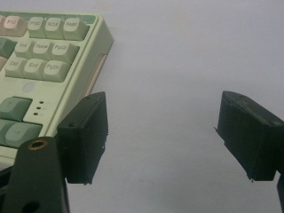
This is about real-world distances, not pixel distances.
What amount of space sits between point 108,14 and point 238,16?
152 millimetres

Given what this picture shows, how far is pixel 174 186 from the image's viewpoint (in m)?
0.13

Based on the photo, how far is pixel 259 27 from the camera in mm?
197

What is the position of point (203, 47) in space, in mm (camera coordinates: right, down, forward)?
(63, -60, 192)

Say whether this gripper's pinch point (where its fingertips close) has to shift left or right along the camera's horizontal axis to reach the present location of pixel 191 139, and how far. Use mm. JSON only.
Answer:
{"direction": "right", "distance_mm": 24}

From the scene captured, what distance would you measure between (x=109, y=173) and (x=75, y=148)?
0.253ft

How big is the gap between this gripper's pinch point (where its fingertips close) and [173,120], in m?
0.05

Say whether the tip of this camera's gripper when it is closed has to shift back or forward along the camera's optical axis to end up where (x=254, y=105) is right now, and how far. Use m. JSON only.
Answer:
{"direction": "back", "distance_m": 0.029}

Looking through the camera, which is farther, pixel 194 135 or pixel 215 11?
pixel 215 11

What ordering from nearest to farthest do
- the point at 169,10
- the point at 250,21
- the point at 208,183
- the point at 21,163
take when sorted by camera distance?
the point at 21,163 → the point at 208,183 → the point at 250,21 → the point at 169,10

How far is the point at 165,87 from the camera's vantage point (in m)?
0.17

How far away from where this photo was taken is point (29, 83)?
0.16 meters

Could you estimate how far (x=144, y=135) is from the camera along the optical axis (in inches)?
6.04

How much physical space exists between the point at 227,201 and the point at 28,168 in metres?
0.12

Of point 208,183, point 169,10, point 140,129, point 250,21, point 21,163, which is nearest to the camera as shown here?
point 21,163

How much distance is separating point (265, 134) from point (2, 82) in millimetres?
190

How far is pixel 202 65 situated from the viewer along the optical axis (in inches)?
7.12

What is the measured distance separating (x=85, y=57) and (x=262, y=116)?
0.468ft

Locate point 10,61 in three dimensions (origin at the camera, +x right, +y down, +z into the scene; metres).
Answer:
(-0.112, -0.038, 0.167)

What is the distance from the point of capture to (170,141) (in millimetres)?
148

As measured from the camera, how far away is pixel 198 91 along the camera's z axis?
167 millimetres

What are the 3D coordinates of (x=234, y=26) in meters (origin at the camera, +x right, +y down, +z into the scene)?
(0.100, -0.086, 0.202)

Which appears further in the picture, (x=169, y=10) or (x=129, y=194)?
(x=169, y=10)

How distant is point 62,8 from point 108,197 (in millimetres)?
247

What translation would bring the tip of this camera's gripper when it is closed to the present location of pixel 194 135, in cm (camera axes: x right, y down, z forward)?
(2.8, 1.4, 3.6)

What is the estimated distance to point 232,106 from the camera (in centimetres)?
8.7

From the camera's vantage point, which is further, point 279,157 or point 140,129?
point 140,129
